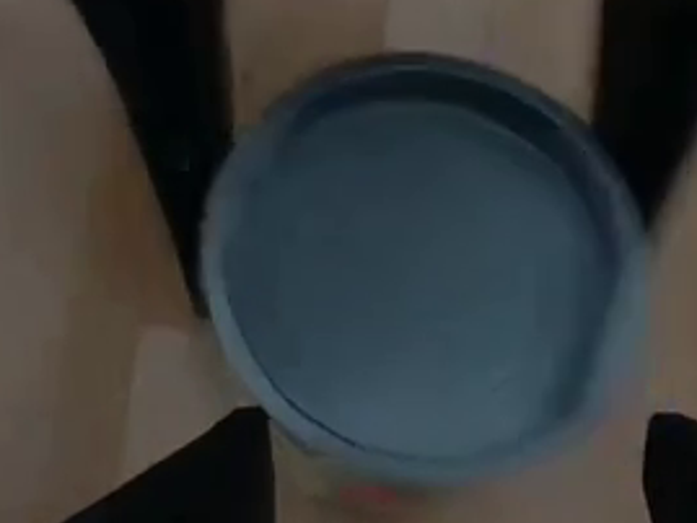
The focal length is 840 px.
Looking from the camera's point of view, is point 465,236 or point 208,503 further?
point 465,236

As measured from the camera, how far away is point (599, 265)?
0.116 metres

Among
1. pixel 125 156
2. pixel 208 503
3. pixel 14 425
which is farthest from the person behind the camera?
pixel 125 156

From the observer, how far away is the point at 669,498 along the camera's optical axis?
0.096 m

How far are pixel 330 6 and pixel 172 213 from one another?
0.087 metres

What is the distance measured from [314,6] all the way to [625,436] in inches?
4.79

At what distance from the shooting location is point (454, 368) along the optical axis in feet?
0.359

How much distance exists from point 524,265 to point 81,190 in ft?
0.339

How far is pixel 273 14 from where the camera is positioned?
0.658 feet

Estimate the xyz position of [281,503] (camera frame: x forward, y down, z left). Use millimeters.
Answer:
(163, 48, 13)

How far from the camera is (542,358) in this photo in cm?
11.1

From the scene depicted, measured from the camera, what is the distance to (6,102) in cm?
18.4

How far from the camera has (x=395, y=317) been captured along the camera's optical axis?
0.111m

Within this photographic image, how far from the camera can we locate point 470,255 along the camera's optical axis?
4.56 inches

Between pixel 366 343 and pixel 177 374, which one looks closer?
pixel 366 343

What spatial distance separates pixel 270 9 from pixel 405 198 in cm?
10.0

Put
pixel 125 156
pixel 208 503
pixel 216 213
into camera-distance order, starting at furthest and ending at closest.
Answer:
pixel 125 156 > pixel 216 213 > pixel 208 503

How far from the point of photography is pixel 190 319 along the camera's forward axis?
0.568 ft

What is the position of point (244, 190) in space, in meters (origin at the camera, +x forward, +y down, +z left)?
(0.112, -0.009, 0.013)

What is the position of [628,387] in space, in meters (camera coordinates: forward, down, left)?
(0.179, 0.028, -0.061)

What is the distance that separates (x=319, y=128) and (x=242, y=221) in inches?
0.71

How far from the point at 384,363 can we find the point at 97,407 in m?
0.079

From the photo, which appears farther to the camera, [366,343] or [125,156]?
[125,156]
